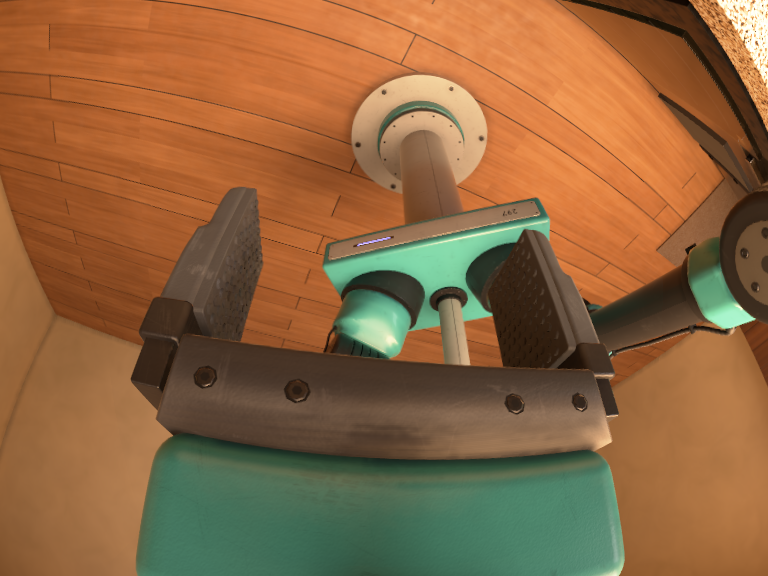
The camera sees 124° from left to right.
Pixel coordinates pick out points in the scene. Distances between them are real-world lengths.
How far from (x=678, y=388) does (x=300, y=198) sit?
3.639 meters

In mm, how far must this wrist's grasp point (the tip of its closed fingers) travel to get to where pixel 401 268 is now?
608

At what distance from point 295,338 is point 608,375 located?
2487 mm

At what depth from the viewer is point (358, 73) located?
113.7 centimetres

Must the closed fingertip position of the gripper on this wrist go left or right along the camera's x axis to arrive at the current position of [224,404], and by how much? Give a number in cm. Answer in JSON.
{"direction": "left", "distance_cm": 3.0}

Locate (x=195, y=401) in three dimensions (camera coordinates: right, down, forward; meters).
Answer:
(-0.034, 0.020, 0.055)

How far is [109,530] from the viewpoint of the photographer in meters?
1.612

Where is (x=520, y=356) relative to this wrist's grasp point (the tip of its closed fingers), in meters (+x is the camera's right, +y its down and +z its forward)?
(0.045, 0.039, -0.017)

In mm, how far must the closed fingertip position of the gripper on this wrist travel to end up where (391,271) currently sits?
609

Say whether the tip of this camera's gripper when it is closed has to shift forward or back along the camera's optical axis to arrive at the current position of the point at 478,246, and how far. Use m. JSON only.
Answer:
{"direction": "forward", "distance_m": 0.557}

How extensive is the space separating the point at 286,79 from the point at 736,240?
1.378 meters

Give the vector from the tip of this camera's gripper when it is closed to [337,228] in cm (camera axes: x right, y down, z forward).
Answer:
(-22.8, -27.5, 157.5)

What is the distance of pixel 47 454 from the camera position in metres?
1.664

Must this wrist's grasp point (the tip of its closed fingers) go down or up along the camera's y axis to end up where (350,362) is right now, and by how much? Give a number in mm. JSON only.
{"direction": "down", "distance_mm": 30}

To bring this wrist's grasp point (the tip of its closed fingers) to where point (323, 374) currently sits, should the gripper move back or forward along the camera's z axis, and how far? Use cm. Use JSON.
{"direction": "back", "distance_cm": 6.6}

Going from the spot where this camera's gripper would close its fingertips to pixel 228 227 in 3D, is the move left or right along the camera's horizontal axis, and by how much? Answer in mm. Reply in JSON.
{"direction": "left", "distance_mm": 46}

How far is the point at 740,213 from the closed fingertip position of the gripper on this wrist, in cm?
27.6

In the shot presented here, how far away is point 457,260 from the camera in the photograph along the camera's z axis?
0.718 metres

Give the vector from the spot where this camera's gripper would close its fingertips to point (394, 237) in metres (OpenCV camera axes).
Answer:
(0.020, -0.088, 0.592)

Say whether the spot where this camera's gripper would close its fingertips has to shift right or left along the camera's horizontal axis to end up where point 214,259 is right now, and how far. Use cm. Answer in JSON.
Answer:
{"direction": "left", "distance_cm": 4.6}
